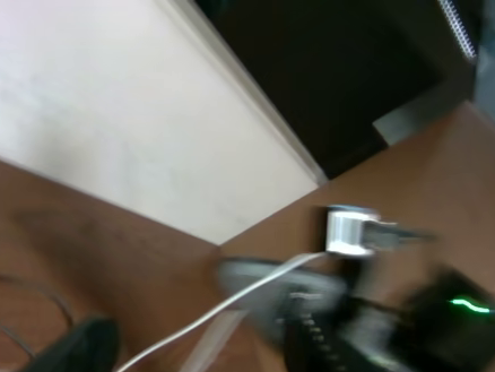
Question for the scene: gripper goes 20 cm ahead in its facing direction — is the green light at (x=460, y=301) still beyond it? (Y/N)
N.
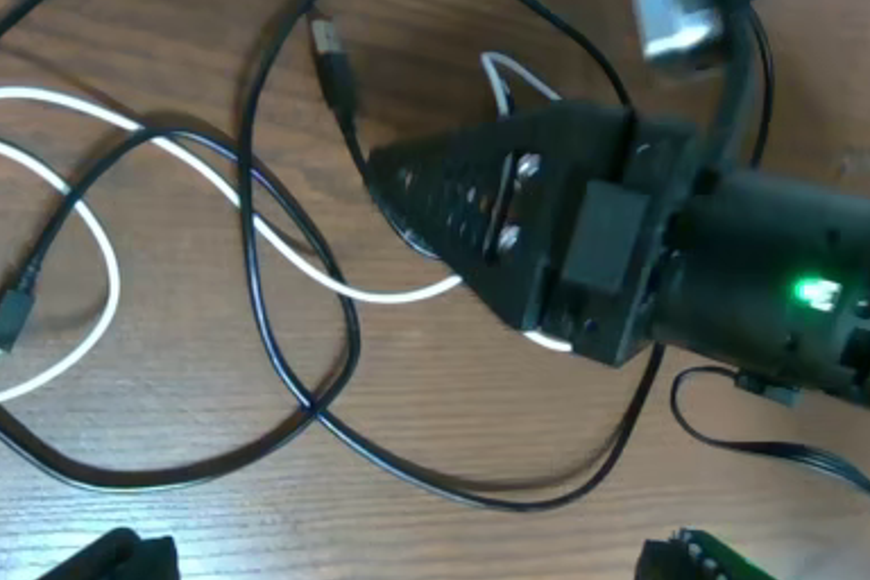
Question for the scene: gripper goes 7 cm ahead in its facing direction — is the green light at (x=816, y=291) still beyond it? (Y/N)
Y.
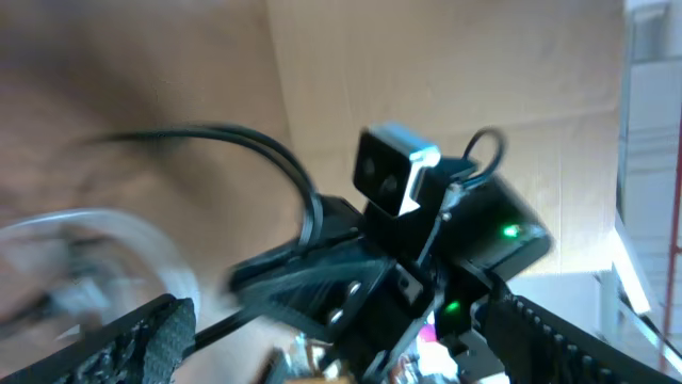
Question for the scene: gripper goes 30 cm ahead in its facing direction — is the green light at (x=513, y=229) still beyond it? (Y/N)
N.
